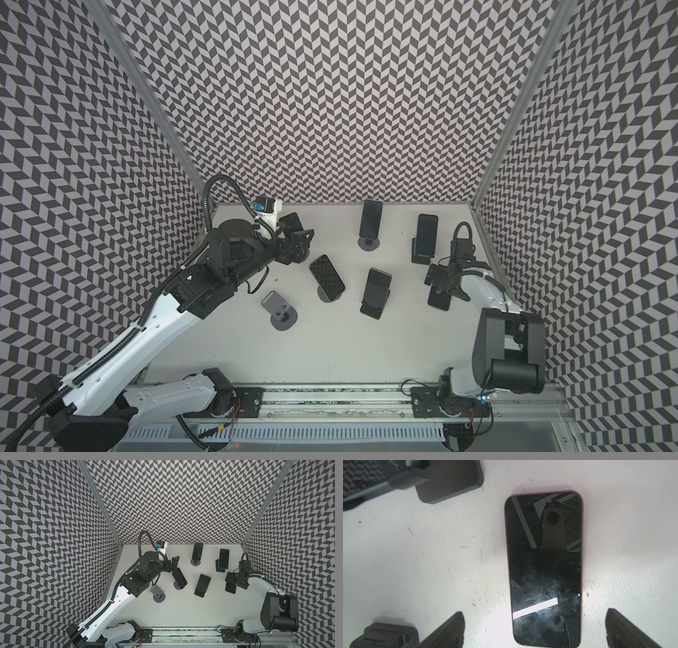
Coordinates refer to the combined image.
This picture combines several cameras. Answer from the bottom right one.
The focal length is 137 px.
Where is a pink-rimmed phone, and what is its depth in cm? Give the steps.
Pixel: (543, 569)
Edges: (543, 492), (543, 646)
Size in pixels = 646 - 492 = 154 px
Real size ≈ 14.5 cm
Depth = focal length · real size / size in pixels = 137 · 14.5 / 154 = 12.9 cm
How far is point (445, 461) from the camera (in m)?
0.132
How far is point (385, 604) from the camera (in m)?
0.172
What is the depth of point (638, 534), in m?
0.124
